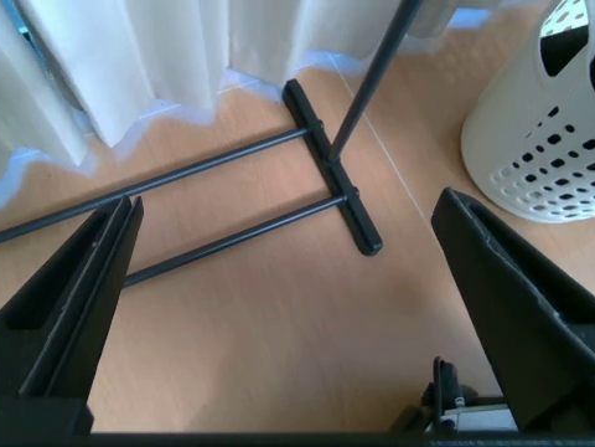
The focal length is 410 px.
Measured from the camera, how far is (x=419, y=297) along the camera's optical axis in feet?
2.648

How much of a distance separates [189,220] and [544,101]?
0.626 metres

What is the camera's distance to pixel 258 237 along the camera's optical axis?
79.4 cm

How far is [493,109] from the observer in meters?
0.789

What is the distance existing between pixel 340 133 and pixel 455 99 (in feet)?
1.307

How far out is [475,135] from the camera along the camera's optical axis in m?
0.861

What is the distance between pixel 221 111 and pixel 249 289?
399mm

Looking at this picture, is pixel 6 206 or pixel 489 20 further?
pixel 489 20

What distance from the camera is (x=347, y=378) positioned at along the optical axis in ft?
2.418

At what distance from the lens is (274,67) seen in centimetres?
83.4

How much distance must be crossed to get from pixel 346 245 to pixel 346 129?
0.228 metres

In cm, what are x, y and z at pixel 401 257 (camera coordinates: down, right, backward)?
(6.8, 20.1, -82.8)

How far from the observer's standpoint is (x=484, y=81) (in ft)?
3.333

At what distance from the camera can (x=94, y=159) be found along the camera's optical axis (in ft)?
2.597

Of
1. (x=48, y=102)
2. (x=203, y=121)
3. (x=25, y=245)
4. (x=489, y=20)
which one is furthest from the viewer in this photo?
(x=489, y=20)

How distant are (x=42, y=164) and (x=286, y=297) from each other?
55.7 cm

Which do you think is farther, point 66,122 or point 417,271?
point 417,271

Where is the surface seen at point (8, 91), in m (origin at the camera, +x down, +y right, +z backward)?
(-0.194, -0.423, -0.550)

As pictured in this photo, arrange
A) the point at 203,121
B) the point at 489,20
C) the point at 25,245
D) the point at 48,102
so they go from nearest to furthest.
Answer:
the point at 48,102, the point at 25,245, the point at 203,121, the point at 489,20

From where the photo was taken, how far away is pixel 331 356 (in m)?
0.744

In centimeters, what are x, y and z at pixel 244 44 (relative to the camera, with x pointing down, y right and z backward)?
(-35.3, -10.6, -79.3)

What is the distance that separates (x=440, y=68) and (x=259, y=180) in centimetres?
53.5

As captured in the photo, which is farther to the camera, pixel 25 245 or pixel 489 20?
pixel 489 20
